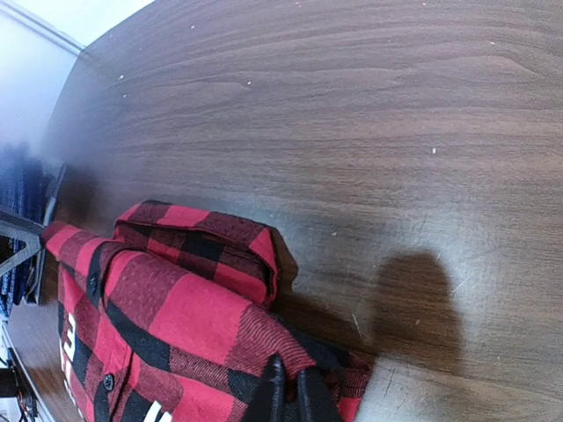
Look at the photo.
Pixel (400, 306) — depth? approximately 137 mm
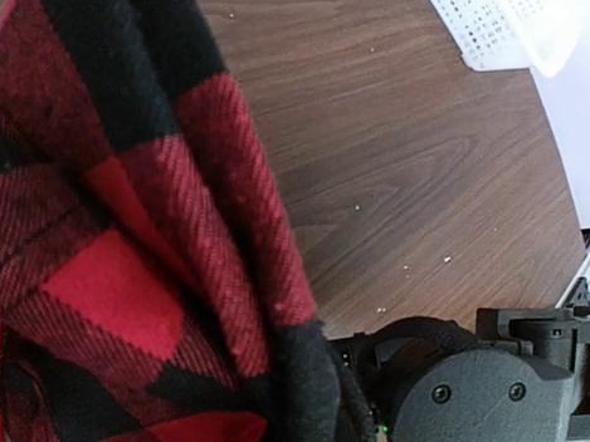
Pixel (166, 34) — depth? approximately 63 mm
